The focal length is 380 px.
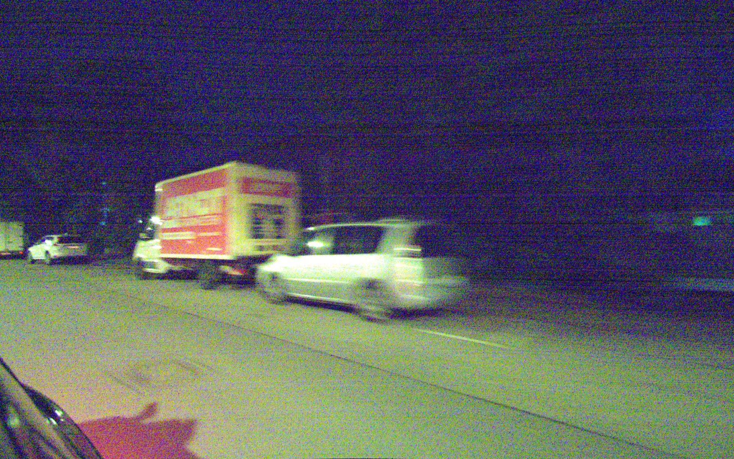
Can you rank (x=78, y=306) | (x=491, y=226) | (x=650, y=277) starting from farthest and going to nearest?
(x=491, y=226) → (x=78, y=306) → (x=650, y=277)

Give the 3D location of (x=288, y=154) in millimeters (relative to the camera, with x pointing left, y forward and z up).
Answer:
(4755, 24993, 4700)

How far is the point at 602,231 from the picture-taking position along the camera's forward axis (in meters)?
7.98

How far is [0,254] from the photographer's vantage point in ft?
90.2

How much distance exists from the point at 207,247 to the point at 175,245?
1838 mm

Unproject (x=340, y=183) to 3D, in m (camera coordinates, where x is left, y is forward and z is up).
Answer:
(1.17, 21.75, 2.46)

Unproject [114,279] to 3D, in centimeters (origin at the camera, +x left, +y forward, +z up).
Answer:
(903, 1396, -182)

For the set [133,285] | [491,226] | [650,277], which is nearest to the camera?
[650,277]

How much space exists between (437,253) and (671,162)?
495 cm

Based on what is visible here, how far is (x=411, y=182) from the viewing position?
11176mm

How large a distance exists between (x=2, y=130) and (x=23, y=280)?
25.3 metres

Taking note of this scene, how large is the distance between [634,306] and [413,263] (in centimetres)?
467

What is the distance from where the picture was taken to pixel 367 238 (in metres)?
6.71

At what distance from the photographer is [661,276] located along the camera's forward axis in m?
7.05

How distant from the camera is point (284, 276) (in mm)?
7985

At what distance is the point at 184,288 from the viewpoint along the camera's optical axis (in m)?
10.9

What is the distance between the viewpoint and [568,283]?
9.94m

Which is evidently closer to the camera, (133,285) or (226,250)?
(226,250)

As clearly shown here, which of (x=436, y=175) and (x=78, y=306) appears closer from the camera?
(x=78, y=306)

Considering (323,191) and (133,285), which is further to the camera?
(323,191)

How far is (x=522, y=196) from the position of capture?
9693 millimetres

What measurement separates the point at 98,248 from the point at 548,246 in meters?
29.7

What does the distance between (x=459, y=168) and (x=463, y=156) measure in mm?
1754
